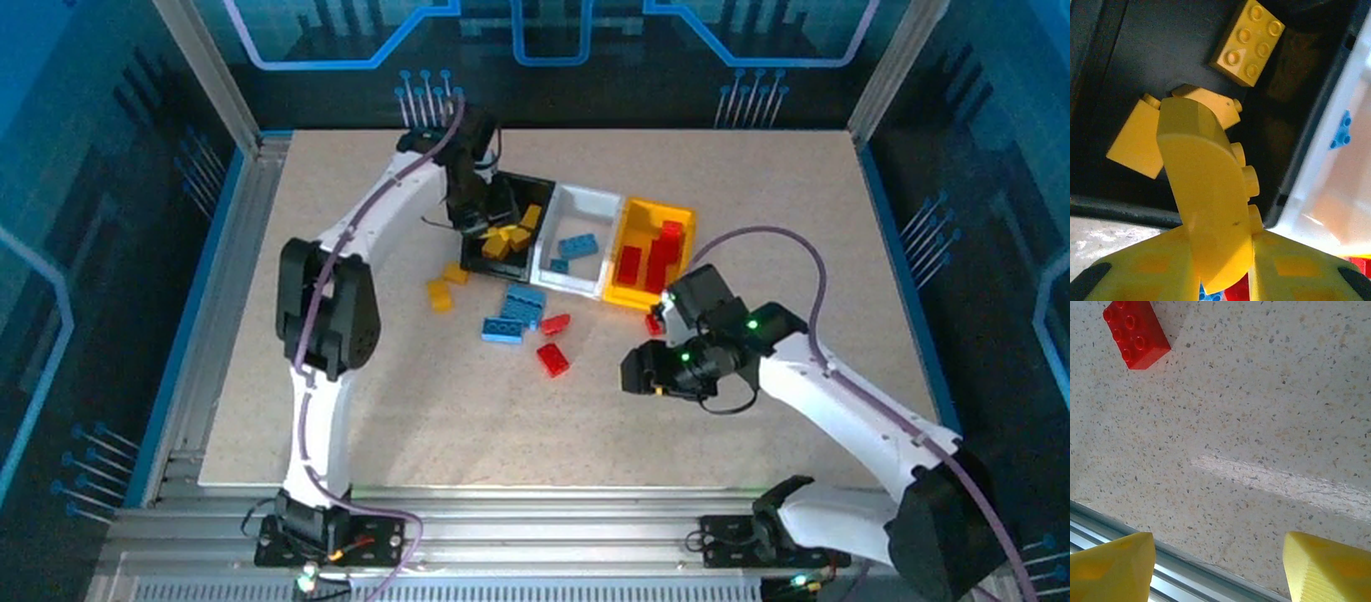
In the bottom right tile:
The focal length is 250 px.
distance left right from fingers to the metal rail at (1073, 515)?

left 197 mm

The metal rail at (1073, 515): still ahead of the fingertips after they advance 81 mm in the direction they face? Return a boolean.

true

